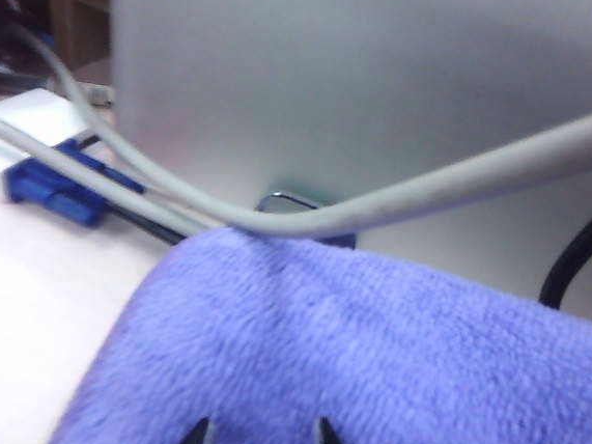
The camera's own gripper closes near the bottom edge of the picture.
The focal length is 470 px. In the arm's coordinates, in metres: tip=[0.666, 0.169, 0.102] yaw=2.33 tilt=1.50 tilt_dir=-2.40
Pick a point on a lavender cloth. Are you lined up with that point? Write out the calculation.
Lavender cloth: pixel (451, 383)
Going straight down, the gripper lands at: (263, 427)
Offset right in the image ≈ 0.038 m
Offset up in the image ≈ 0.009 m
Image right, in the arm's axes = (cos(yaw), sin(yaw)) = (cos(2.33), sin(2.33)) = (-0.688, 0.725)
Image up, in the arm's axes = (-sin(yaw), cos(yaw)) = (-0.725, -0.688)
Move = offset right * image right + offset up * image up = 0.038 * (-0.688, 0.725) + 0.009 * (-0.725, -0.688) = (-0.033, 0.021) m
Goal = tip + move = (0.666, 0.169) + (-0.033, 0.021) = (0.633, 0.190) m
Length of the move = sqrt((-0.033)^2 + 0.021^2) = 0.039 m
Lined up (within 0.02 m)? 0.039 >= 0.02, so no
